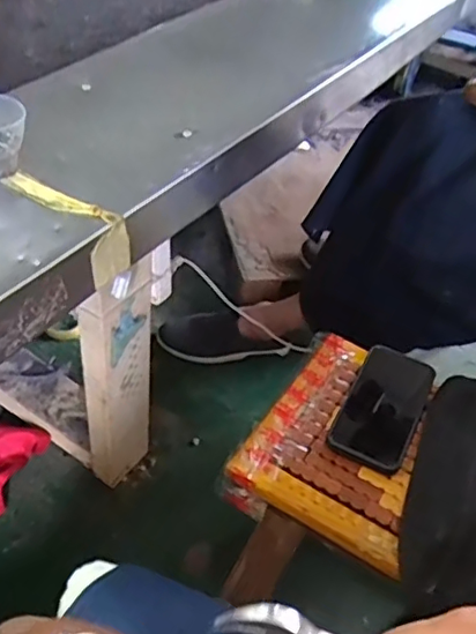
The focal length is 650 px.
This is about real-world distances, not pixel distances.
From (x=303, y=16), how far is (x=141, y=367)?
0.546m

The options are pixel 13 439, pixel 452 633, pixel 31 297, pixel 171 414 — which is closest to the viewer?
pixel 452 633

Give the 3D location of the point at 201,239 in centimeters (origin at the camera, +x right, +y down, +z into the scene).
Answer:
(-9.0, -18.8, 159.3)

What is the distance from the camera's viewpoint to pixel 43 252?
1.576 ft

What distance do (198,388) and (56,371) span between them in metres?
0.299

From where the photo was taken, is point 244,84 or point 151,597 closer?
point 151,597

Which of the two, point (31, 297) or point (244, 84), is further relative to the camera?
point (244, 84)

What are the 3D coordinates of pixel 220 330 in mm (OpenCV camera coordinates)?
(-40, 31, 1420)

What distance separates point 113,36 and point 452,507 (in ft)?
2.346

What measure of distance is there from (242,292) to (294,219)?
35.0 centimetres

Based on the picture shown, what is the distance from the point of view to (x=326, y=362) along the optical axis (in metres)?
0.778

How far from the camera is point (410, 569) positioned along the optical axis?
570 mm

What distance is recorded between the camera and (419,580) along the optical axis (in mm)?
564

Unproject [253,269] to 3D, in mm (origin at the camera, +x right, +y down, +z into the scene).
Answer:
(34, -105, 1462)

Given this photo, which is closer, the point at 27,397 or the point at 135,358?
the point at 135,358

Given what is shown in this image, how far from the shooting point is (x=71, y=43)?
0.830 meters

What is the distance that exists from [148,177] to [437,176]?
0.516 m

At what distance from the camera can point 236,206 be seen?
1562mm

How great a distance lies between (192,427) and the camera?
49.43 inches

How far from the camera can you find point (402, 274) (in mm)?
973

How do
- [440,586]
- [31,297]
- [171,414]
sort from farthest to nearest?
[171,414] > [440,586] > [31,297]

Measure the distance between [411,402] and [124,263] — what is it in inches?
40.12

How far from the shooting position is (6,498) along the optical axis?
1072 millimetres
